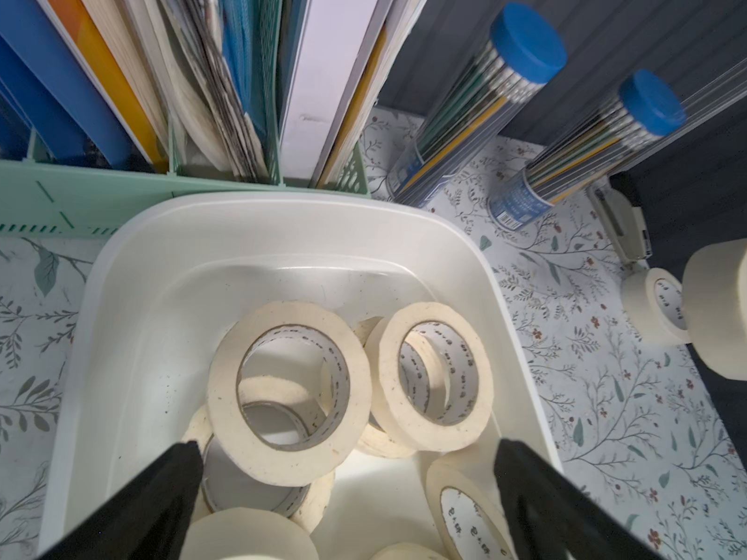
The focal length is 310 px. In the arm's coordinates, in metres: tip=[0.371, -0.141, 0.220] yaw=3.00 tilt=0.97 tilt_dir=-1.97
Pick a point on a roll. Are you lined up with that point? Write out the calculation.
Roll: at (280, 465)
Going straight down, the gripper lands at: (276, 449)
Error right in the image ≈ 0.003 m
Error up in the image ≈ -0.009 m
Image right, in the arm's axes = (cos(yaw), sin(yaw)) = (cos(3.00), sin(3.00)) = (-0.990, 0.141)
Image up, in the arm's axes = (-sin(yaw), cos(yaw)) = (-0.141, -0.990)
Move = error right × image right + error up × image up = 0.003 × (-0.990, 0.141) + (-0.009) × (-0.141, -0.990) = (-0.002, 0.009) m
New position = tip + move = (0.371, -0.141) + (-0.002, 0.009) = (0.369, -0.132) m
Distance to move = √((-0.002)² + 0.009²) = 0.009 m
Lined up (within 0.02 m)? 0.009 < 0.02, so yes
